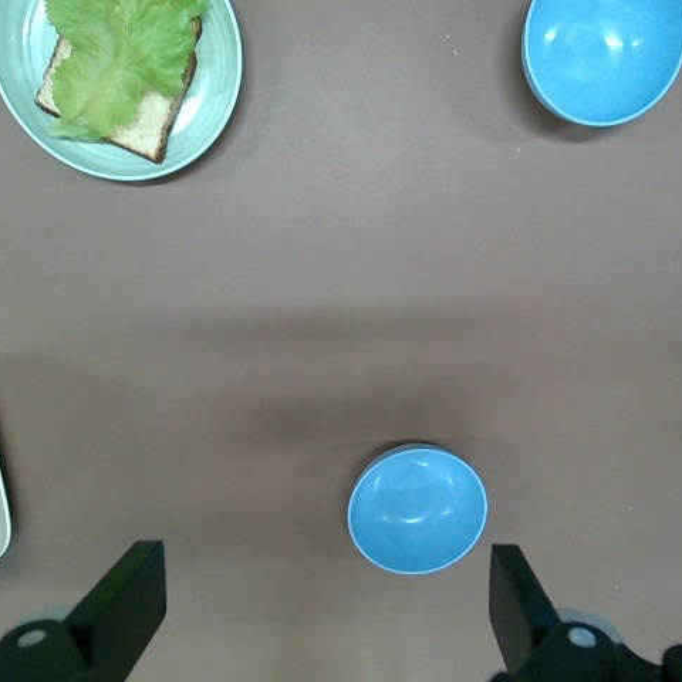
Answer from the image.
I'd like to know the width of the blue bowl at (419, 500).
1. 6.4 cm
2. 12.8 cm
2
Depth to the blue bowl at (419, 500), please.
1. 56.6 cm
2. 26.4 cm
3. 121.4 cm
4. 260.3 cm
1
